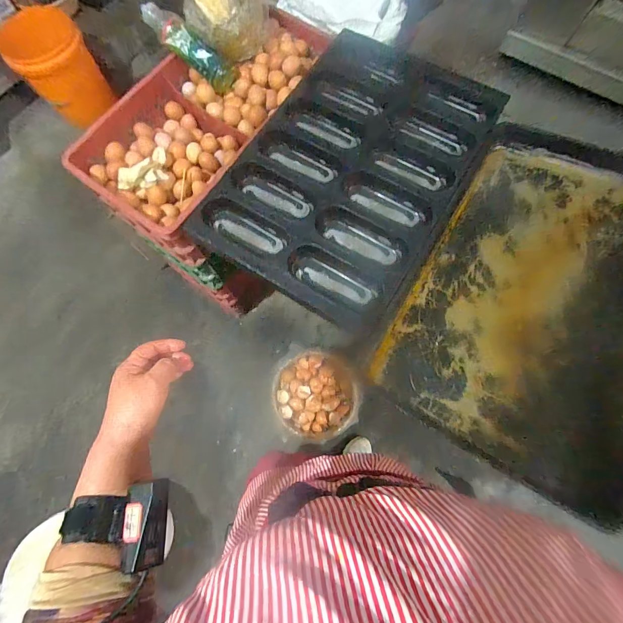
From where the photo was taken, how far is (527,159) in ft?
2.179

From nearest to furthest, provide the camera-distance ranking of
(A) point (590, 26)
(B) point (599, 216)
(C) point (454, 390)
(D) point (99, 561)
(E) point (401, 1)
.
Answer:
1. (D) point (99, 561)
2. (C) point (454, 390)
3. (B) point (599, 216)
4. (A) point (590, 26)
5. (E) point (401, 1)

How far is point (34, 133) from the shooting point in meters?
1.715

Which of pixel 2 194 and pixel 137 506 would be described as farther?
pixel 2 194

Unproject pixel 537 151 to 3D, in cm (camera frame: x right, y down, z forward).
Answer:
(44.9, -31.8, 66.0)

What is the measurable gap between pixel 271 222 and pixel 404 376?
380 millimetres

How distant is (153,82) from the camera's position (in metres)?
0.816

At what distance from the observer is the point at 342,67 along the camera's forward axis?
745mm

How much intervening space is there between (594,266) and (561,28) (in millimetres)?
560

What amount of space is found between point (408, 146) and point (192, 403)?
117.3 cm

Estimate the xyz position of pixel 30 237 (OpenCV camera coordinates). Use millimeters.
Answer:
(-1514, -401, 1787)

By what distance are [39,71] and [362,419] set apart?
1.957m

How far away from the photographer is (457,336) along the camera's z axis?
584 mm

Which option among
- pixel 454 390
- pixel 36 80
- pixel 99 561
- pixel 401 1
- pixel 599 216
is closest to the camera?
pixel 99 561

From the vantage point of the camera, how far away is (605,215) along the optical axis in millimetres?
613

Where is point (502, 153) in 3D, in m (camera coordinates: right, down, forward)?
(0.387, -0.320, 0.675)

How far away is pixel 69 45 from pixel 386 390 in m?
1.866

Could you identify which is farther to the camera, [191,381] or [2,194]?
[2,194]

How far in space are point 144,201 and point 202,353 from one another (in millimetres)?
704

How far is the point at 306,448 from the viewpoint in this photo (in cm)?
126.1

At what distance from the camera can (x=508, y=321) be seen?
577mm

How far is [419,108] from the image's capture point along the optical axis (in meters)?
0.715

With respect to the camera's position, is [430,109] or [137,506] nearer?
[137,506]
